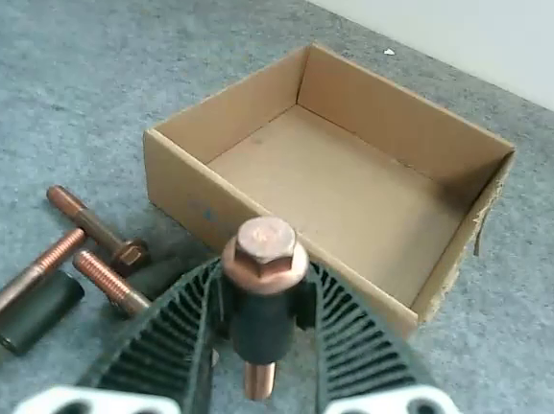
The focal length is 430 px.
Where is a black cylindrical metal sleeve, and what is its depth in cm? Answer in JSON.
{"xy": [20, 327], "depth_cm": 17.7}
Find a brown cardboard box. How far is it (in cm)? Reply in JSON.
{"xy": [385, 181], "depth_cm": 29.8}
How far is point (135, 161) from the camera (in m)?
0.273
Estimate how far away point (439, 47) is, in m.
0.438
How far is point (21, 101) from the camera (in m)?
0.293
